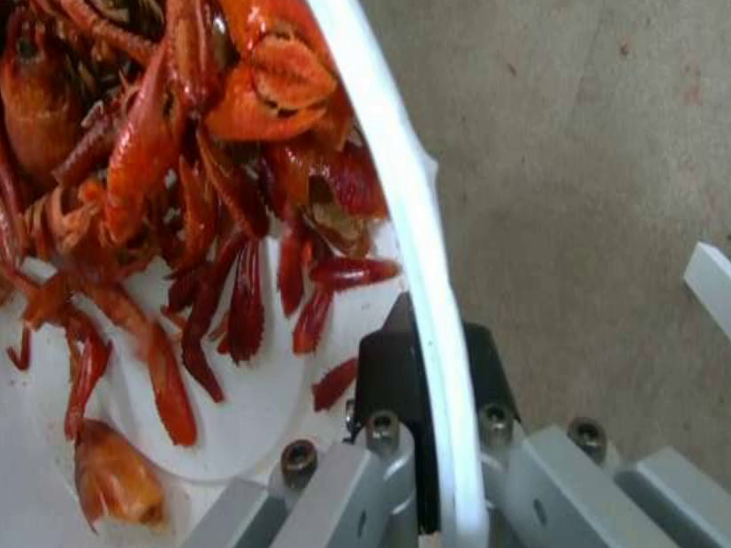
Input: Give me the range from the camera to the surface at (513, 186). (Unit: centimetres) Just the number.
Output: 68
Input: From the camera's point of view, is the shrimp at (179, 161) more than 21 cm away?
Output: no
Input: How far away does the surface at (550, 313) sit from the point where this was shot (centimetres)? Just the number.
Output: 71
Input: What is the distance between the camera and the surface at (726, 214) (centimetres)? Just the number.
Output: 62
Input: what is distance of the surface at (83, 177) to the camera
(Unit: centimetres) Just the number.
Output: 18
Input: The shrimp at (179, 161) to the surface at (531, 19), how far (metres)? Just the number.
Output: 0.61
